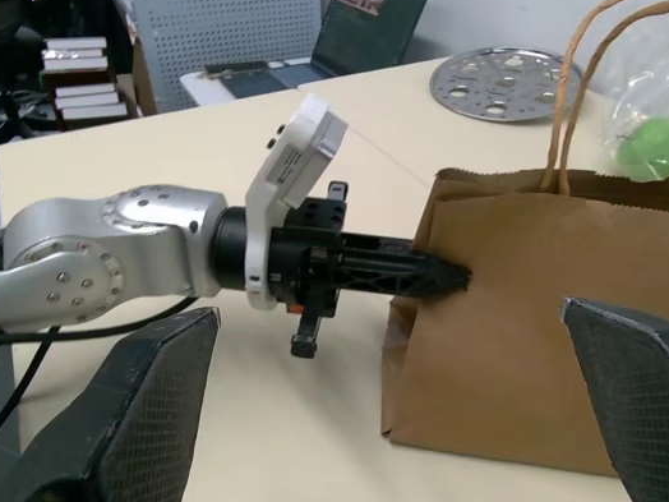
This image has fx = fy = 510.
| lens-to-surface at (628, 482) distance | 3.2 inches |
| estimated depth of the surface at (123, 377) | 2.7 inches |
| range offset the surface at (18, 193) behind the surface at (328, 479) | 9.1 inches |
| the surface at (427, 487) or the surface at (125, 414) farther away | the surface at (427, 487) |
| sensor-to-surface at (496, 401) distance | 11.0 inches |
